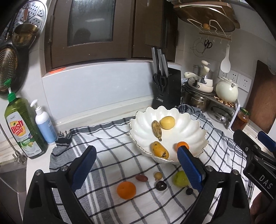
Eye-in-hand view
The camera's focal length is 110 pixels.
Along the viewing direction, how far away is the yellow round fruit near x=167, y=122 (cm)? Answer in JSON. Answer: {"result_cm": 40.8}
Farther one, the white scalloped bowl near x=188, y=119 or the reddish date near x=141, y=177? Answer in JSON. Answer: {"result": "white scalloped bowl"}
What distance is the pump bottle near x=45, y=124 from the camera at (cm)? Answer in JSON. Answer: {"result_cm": 26.7}
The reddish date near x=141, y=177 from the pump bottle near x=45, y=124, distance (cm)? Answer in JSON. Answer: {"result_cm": 35.8}
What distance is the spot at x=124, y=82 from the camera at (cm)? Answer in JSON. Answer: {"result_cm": 46.2}
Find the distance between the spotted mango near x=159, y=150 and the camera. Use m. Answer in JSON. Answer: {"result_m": 0.288}
